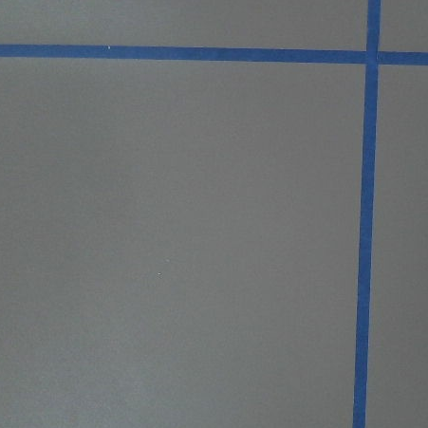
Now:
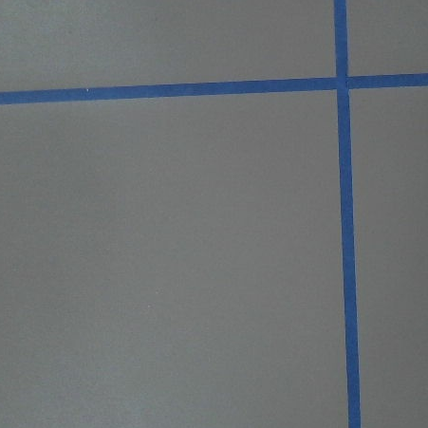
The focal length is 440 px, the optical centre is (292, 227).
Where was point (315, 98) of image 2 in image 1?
[343, 71]
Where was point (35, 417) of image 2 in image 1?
[36, 378]
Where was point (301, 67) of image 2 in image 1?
[330, 39]
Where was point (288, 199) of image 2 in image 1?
[307, 174]
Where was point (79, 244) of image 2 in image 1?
[91, 206]
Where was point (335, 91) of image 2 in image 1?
[364, 66]
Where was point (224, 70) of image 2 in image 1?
[251, 36]
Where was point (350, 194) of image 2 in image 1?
[372, 173]
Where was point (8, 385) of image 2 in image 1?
[10, 344]
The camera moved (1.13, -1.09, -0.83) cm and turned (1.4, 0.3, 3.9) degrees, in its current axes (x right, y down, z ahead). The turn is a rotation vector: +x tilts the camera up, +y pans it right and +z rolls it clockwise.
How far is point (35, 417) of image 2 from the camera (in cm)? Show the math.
In image 1: (36, 378)
Lens distortion: small
Corrected for the turn = (36, 378) rotated by (-1.4, -0.3, -3.9) degrees = (42, 408)
Disparity in y = 408 - 417 = -9 px, too small to triangulate
Depth ~ 36.7 cm
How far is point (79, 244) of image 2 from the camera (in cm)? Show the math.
In image 1: (91, 206)
Lens distortion: small
Corrected for the turn = (91, 206) rotated by (-1.4, -0.3, -3.9) degrees = (88, 231)
Disparity in y = 231 - 244 = -13 px
Pixels from centre = 231 - 227 = 4 px
Depth = (focal length * move down - pixels from centre * move ahead) / disparity = (440 * (-1.09) - 4 * (-0.83)) / (-13) = (-479.6 - (-3.32)) / (-13) = -476.28 / (-13) = 36.6 cm
